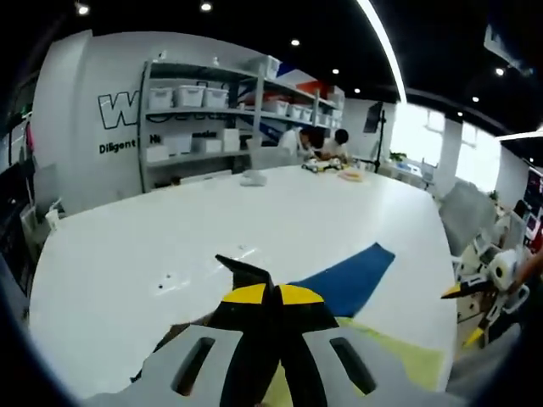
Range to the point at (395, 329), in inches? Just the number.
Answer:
8.7
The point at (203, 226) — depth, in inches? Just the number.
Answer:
20.3
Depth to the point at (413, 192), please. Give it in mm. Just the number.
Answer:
1141
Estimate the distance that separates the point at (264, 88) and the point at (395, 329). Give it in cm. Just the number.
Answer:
336.6
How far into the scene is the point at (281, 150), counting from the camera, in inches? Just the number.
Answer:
58.9
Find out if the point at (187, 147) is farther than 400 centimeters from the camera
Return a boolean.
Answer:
False
